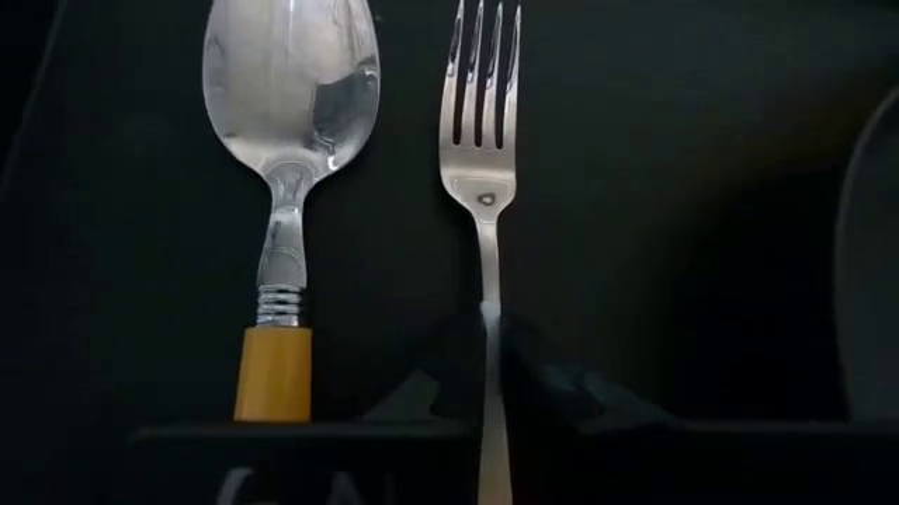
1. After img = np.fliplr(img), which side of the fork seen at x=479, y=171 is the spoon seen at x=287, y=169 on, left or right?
right
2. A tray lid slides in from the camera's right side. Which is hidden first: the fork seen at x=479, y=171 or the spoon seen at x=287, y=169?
the fork
